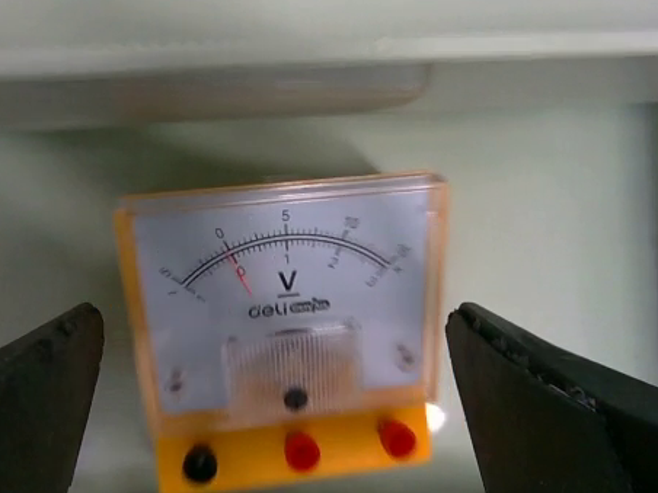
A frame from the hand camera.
camera range to the point at (240, 125): 7 in
camera range to the point at (42, 345): 4 in
camera range to the point at (198, 317): 6 in
camera range to the point at (644, 163): 8 in
camera range to the point at (533, 39): 4 in
camera range to the point at (320, 390): 6 in
